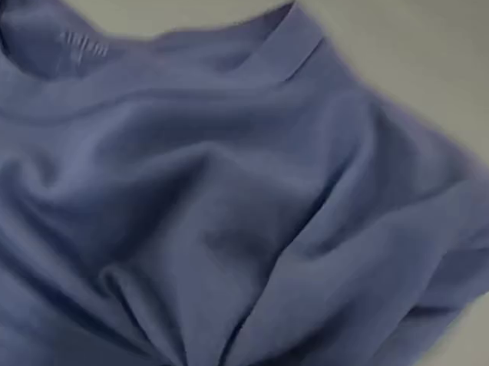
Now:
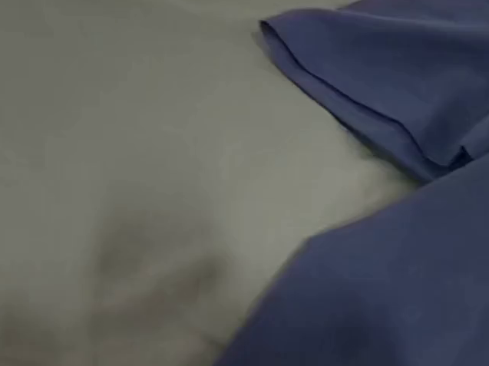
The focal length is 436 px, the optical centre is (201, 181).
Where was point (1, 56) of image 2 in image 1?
[223, 9]
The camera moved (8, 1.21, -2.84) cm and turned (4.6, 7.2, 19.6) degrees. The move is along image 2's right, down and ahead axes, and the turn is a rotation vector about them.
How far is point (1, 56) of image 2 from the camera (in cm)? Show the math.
Match in image 1: (223, 9)
Lens distortion: too large to triangulate
Depth: about 24.1 cm
